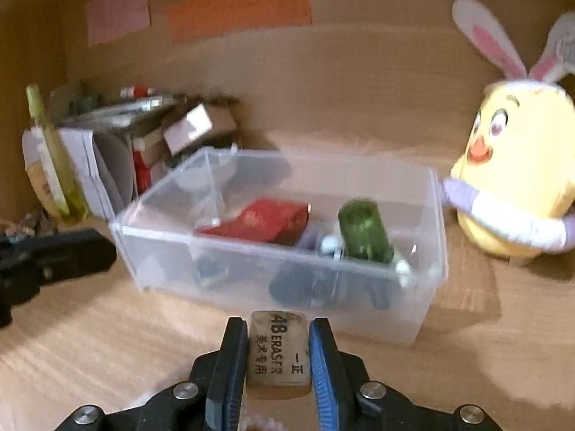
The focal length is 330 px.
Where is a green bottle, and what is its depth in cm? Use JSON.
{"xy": [366, 242], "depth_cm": 26.1}
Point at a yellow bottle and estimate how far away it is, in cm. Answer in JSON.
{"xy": [67, 194], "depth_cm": 40.1}
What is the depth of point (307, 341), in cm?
11.8
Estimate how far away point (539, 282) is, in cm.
24.5
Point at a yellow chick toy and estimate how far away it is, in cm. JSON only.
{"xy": [517, 180], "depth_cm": 21.0}
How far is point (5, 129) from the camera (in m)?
0.384
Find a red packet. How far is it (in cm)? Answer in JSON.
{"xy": [270, 220], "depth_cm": 30.9}
